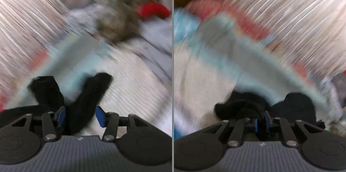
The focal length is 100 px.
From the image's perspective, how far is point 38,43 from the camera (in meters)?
1.033

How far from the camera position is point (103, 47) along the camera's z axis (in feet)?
1.307

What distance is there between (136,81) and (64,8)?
50.65 inches

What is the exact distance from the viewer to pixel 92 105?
0.794ft

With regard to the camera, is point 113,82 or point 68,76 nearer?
point 113,82

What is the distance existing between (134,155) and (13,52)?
1336mm

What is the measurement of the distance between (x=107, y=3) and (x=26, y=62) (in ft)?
3.755

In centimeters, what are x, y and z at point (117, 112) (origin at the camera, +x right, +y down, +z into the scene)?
(6.2, 5.1, 18.3)

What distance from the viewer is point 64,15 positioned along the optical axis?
3.226 feet

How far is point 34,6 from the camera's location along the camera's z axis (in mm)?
779

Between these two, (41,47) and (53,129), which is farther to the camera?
(41,47)

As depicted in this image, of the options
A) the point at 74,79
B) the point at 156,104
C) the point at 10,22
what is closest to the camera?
the point at 156,104

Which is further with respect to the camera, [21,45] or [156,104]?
[21,45]

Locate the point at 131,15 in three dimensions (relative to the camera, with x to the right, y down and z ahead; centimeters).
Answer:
(13.4, -20.0, 20.4)

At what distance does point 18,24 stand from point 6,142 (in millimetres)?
1326

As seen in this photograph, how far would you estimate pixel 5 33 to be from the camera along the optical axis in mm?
758

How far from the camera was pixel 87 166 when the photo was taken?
0.112 ft

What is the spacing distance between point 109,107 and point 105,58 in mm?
200

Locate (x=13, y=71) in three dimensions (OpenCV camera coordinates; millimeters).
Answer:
(-907, -178, 996)

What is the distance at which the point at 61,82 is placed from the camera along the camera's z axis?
44.9cm

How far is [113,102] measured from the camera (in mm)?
206

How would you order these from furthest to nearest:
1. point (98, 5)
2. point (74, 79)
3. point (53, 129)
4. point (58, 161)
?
point (98, 5) > point (74, 79) > point (53, 129) > point (58, 161)

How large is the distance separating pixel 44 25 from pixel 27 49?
365 millimetres
